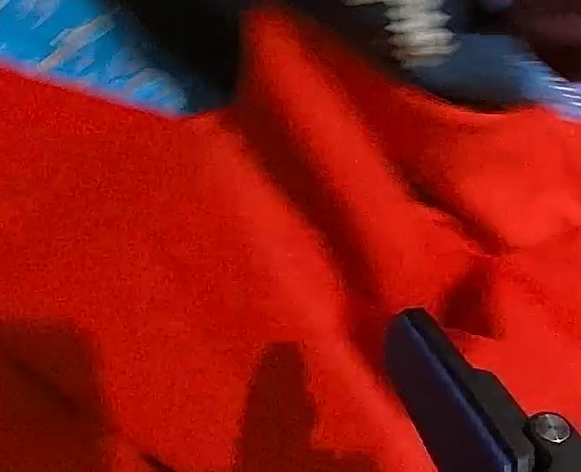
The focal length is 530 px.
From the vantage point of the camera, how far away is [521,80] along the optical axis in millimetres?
215

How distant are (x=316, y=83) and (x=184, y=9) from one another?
0.089 m

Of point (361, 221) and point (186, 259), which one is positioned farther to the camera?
point (361, 221)

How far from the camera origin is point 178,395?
163 mm

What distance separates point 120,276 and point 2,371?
0.052m

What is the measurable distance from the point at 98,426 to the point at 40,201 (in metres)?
0.086

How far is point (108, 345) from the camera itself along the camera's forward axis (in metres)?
0.161

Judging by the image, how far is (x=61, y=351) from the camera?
154 mm

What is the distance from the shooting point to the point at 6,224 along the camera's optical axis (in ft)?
0.564

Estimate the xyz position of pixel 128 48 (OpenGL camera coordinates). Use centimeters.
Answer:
(-8.5, 10.1, -26.2)

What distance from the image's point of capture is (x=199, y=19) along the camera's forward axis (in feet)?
0.817

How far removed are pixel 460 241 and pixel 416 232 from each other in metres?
0.030

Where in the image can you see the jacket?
(263,201)

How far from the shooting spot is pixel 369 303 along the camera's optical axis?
213 mm

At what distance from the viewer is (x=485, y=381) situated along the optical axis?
0.094 meters

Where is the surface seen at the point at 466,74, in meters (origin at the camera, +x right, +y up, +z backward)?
(0.075, 0.063, -0.204)

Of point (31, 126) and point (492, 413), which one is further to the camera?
point (31, 126)
